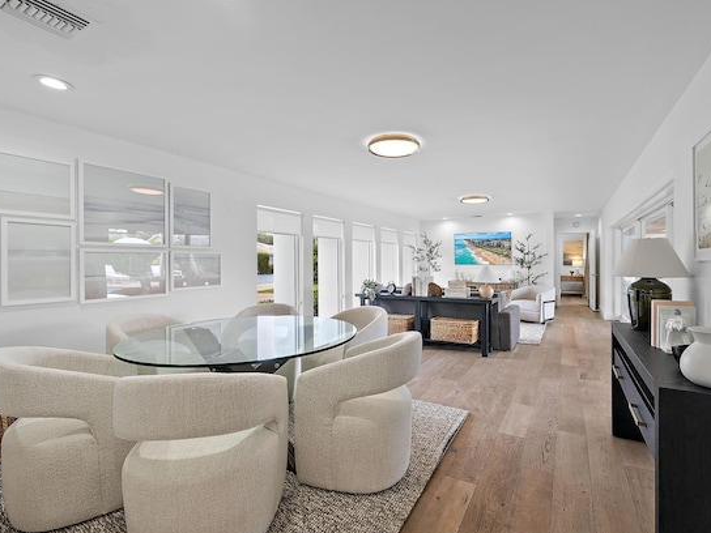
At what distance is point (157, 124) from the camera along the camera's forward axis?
316 cm

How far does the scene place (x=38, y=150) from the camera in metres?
3.03

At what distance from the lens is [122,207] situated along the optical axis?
11.5 feet

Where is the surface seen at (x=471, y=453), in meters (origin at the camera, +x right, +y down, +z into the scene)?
(0.75, 1.20, 2.34)

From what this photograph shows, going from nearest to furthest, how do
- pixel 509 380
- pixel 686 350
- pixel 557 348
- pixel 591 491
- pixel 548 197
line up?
pixel 686 350, pixel 591 491, pixel 509 380, pixel 557 348, pixel 548 197

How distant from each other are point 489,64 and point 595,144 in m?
2.00

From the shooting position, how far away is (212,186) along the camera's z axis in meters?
4.35

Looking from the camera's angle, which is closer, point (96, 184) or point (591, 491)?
point (591, 491)

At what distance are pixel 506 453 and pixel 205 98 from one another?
123 inches

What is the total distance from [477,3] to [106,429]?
102 inches

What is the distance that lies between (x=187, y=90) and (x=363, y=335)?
6.88ft

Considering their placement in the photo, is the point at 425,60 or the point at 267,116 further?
the point at 267,116

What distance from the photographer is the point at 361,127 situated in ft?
10.2

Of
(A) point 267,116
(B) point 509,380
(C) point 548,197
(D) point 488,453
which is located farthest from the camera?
(C) point 548,197

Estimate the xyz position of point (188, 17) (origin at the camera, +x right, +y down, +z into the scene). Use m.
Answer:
(-0.78, -1.17, 1.81)

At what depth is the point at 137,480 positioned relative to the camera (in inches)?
61.4

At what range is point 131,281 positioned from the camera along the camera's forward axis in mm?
3564

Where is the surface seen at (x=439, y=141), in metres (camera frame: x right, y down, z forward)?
(0.80, -1.17, 3.42)

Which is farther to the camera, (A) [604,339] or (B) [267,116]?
(A) [604,339]

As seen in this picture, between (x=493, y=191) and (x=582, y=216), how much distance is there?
15.3 ft

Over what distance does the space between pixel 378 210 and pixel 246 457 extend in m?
6.68

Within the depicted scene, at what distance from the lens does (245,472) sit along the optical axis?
5.25ft

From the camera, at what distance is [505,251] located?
889 centimetres
